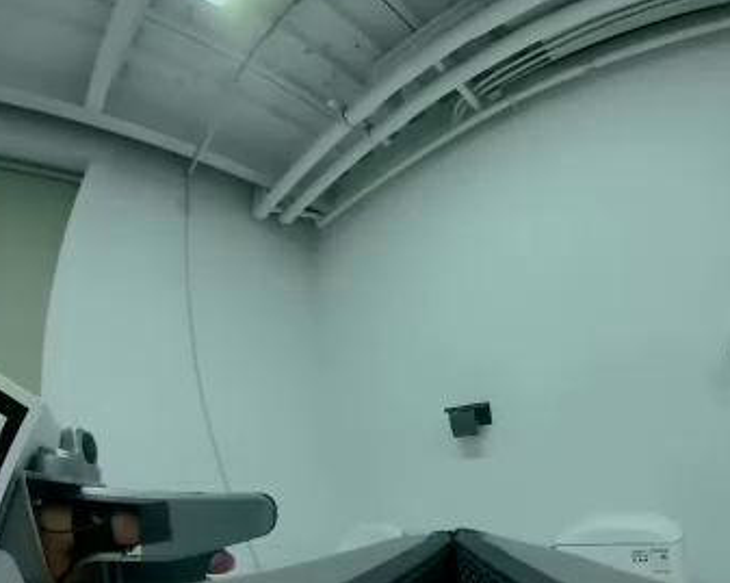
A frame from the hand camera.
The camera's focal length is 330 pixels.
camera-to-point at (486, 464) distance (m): 1.20
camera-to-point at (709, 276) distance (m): 0.74
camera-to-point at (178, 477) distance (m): 1.44
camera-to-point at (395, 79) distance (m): 1.51
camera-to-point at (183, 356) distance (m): 1.75
